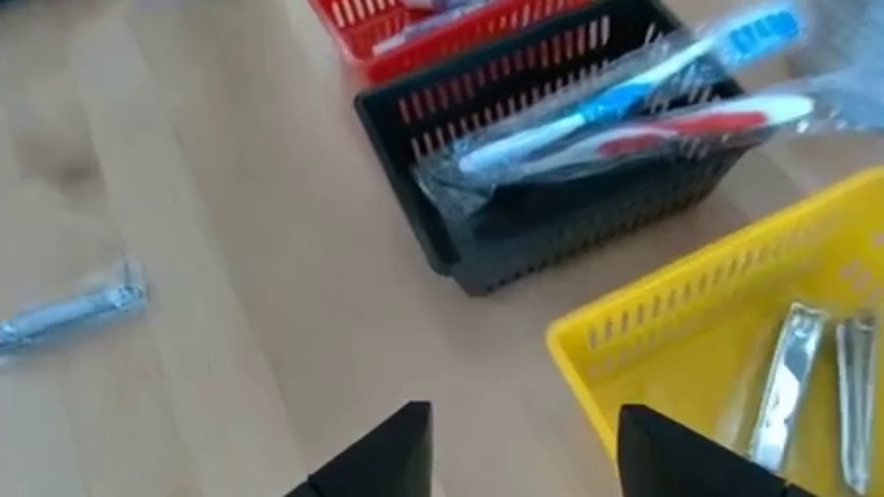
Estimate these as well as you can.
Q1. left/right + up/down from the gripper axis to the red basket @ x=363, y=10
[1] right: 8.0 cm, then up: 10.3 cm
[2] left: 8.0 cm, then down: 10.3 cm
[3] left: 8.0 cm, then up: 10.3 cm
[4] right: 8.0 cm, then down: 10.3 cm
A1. [3]

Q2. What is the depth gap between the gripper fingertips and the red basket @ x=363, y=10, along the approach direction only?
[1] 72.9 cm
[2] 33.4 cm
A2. [2]

